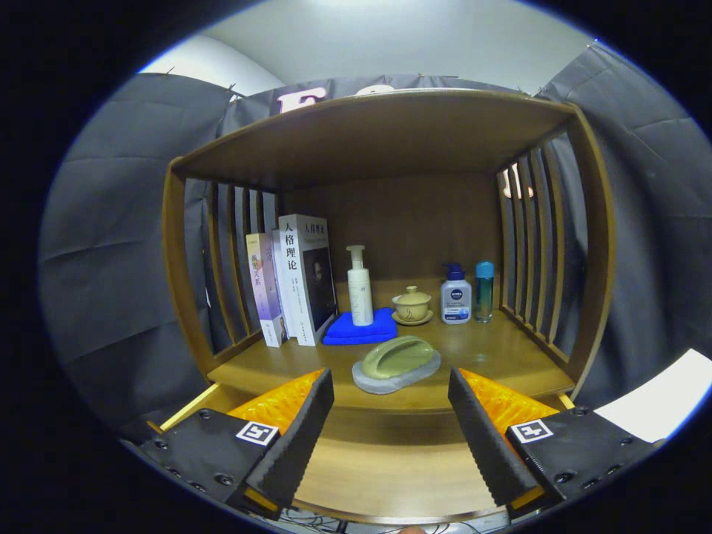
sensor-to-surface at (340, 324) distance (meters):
0.46
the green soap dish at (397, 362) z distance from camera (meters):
0.28
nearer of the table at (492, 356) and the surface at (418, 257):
table at (492, 356)
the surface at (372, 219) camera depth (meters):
0.55
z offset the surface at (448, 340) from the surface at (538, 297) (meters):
0.09
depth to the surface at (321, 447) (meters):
0.26
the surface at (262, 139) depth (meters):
0.26
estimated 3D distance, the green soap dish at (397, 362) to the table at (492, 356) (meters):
0.15
